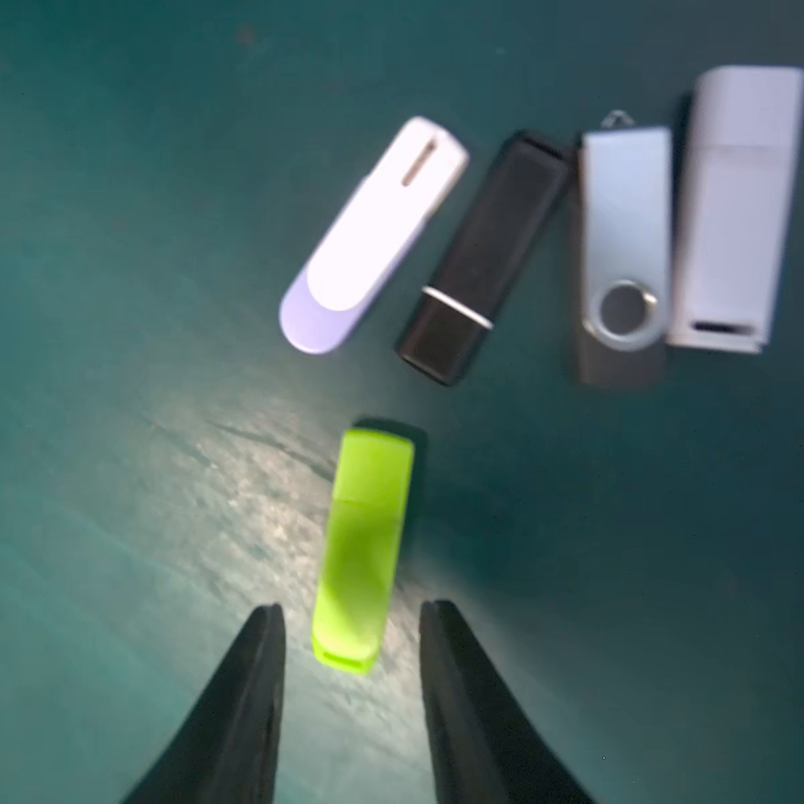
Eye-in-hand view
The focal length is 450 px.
Does a 4cm opening suffice to grasp the black drive at [482, 257] across its width?
Options: Yes | No
Yes
How wide is the green usb flash drive at [364, 551] from the gripper's point of view?
1.9cm.
Please give distance of the silver swivel drive at [623, 236] from the white capped drive at [732, 210].
Options: 1.2cm | 2.4cm | 4.5cm
2.4cm
how far away is the silver swivel drive at [623, 236] from the camera in this shot
Options: 31.4cm | 10.2cm | 17.9cm | 55.1cm
10.2cm
I'd like the distance from the camera to the green usb flash drive at [364, 551].
Options: 11.3cm | 17.1cm | 7.5cm
11.3cm
